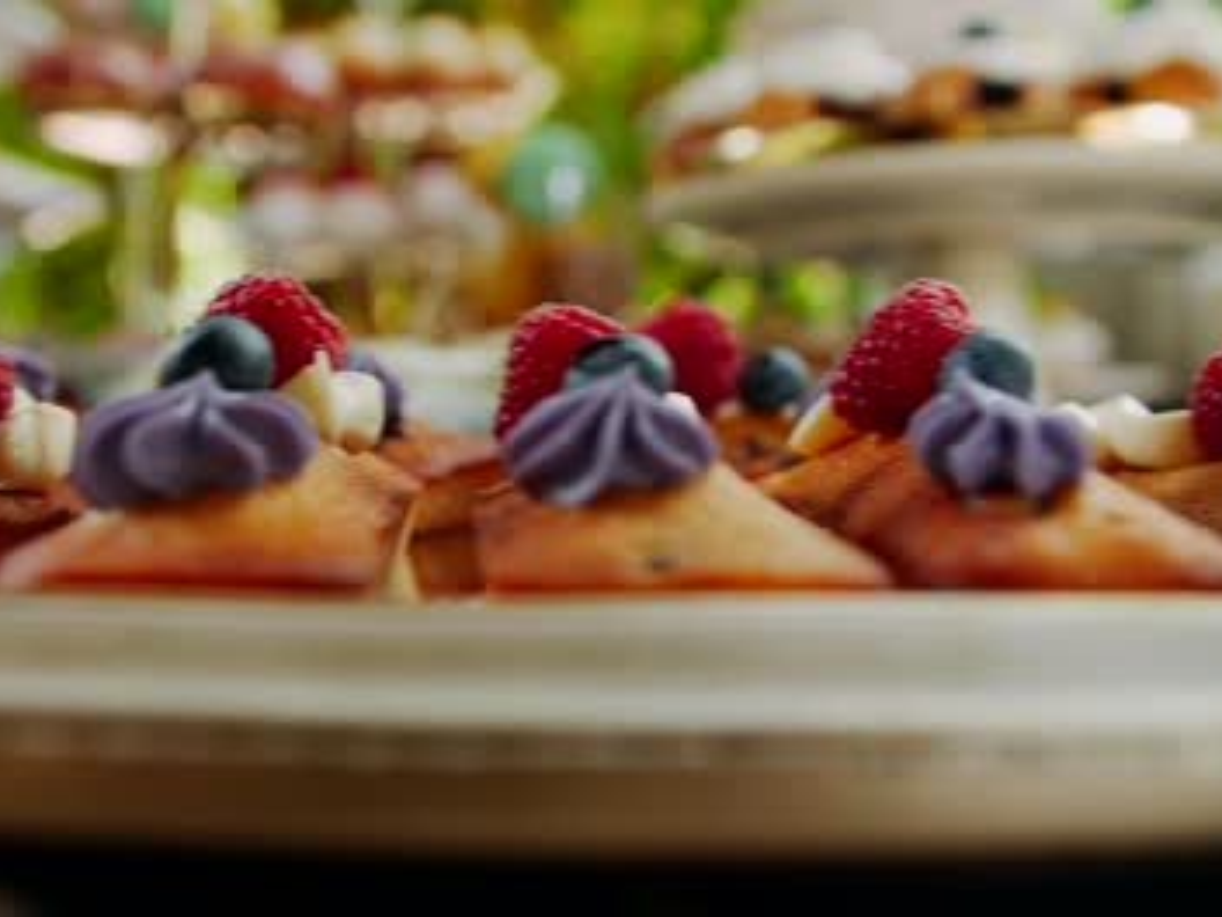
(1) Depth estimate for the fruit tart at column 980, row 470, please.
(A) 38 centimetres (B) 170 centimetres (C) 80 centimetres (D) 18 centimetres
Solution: A
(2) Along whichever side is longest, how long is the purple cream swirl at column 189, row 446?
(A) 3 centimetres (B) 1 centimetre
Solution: A
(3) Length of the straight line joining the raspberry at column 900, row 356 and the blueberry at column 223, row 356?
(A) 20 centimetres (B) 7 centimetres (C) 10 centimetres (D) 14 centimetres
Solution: C
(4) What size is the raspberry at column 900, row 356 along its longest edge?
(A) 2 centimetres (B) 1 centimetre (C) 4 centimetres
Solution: A
